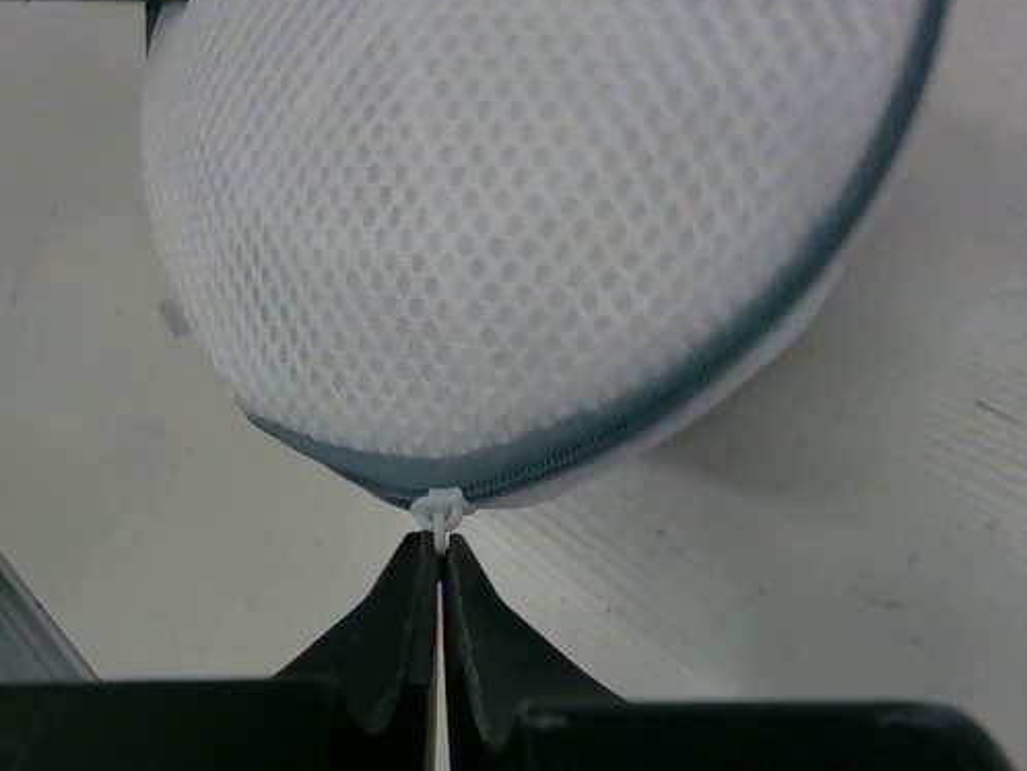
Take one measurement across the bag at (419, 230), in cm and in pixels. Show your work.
Real span ~ 13.0 cm
Endpoints: (155, 230), (854, 230)
Span in the image = 854 - 155 = 699 px
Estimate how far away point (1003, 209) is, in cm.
21.3
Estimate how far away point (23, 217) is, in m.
0.464
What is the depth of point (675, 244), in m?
0.127
